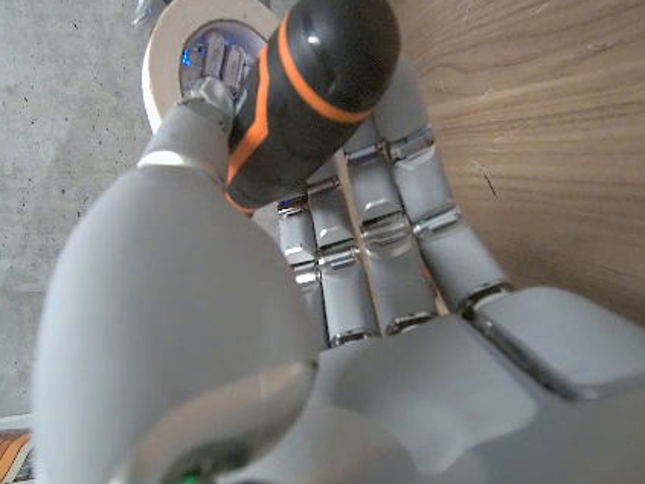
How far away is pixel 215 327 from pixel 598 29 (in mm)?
264

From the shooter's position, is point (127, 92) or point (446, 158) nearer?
point (446, 158)

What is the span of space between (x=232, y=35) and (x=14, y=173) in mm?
777

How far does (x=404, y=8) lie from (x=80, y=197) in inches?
29.31

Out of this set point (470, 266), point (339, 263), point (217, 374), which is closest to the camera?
point (217, 374)

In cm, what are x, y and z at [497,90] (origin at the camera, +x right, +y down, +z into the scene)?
(13.1, -10.5, 28.3)

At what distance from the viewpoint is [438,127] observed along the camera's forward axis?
35.4 cm

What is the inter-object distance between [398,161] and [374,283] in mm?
38

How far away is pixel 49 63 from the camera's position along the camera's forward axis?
0.662m

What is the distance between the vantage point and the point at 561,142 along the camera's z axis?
233 millimetres

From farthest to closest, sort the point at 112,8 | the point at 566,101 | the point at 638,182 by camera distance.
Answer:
the point at 112,8 → the point at 566,101 → the point at 638,182

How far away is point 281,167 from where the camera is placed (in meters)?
0.106

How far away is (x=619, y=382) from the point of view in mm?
56

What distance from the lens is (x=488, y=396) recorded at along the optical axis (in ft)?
0.188

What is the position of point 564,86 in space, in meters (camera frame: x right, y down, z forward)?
(0.145, -0.086, 0.231)

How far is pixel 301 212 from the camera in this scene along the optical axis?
134 millimetres

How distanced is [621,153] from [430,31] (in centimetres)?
23.1

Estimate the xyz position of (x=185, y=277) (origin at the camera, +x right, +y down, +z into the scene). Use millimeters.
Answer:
(-20, 5, 47)

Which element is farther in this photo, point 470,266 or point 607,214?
point 607,214

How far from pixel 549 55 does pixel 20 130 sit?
919 millimetres

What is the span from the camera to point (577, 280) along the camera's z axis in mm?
222

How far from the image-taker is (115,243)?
47 mm

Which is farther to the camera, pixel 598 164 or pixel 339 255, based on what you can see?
pixel 598 164
